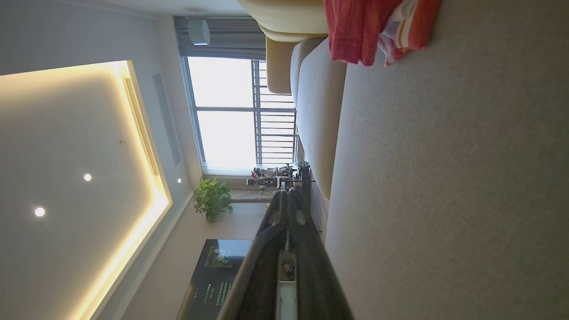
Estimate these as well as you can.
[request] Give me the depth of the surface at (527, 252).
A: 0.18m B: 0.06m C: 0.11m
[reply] C: 0.11m
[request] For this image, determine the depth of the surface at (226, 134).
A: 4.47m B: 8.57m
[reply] A: 4.47m
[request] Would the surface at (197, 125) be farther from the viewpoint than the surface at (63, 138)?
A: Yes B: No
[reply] A: Yes
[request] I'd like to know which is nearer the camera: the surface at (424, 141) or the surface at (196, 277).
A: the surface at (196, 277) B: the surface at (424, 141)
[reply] B: the surface at (424, 141)
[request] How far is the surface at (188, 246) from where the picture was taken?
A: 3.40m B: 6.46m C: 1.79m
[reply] A: 3.40m
